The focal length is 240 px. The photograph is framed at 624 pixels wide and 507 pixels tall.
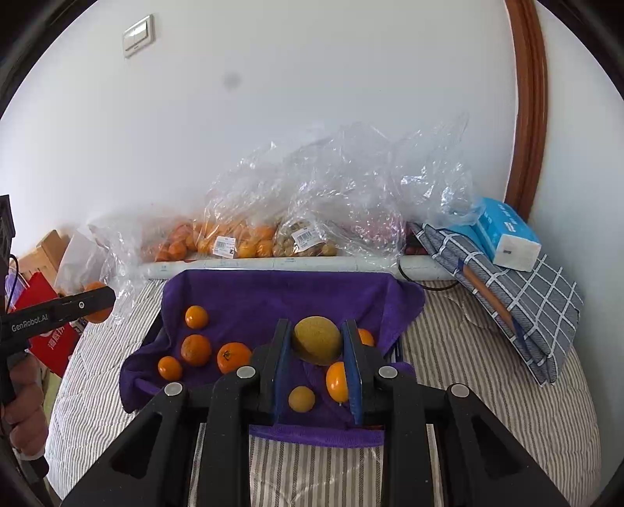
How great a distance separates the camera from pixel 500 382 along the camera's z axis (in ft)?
0.652

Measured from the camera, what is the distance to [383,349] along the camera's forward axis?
24.0cm

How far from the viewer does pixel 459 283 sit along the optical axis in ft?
1.071

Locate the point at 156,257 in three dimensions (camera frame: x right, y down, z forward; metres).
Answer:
(-0.317, -0.014, 0.398)

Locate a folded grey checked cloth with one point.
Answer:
(526, 296)

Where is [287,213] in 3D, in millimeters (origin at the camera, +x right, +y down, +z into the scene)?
(-52, -90, 416)

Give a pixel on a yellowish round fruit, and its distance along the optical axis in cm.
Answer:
[317, 340], 10.8 cm

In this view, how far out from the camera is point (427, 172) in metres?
0.238

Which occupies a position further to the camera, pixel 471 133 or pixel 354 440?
pixel 471 133

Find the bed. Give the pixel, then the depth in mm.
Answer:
[468, 370], 224 mm

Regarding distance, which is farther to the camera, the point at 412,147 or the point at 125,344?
the point at 125,344

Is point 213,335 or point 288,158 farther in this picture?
point 288,158

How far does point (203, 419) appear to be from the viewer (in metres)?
0.062

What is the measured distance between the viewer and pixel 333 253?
0.382 m

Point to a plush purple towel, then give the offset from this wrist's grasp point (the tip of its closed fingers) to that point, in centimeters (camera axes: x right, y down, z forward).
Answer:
(272, 296), offset (-6.4, 0.8, 20.9)

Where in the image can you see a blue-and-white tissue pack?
(507, 238)

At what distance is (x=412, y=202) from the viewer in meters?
0.277

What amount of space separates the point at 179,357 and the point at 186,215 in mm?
343

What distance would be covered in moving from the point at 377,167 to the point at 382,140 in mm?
37

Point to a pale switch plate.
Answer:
(137,36)

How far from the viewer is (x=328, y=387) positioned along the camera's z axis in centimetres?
21.6

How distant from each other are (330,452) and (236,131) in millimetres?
510

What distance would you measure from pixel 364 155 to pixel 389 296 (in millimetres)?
182
